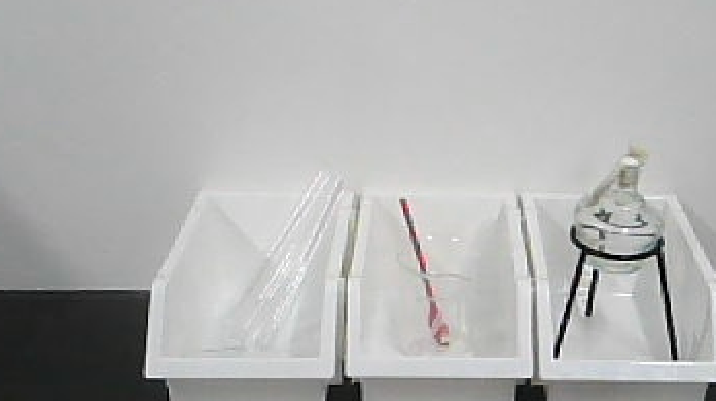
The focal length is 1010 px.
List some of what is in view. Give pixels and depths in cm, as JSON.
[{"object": "round glass flask", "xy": [618, 229], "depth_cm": 91.5}, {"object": "red striped stirring rod", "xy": [441, 330], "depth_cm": 96.3}, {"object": "small beaker in bin", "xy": [416, 334], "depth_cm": 97.1}, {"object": "clear glass tubes", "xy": [291, 268], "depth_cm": 99.5}]
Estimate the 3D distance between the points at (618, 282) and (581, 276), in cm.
4.1
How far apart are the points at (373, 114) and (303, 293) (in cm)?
19.5
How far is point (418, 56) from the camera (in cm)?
95.7
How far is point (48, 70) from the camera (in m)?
0.968
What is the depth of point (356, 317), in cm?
84.2
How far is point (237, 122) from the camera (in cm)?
97.9
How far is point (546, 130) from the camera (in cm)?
98.3
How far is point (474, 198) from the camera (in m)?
1.008
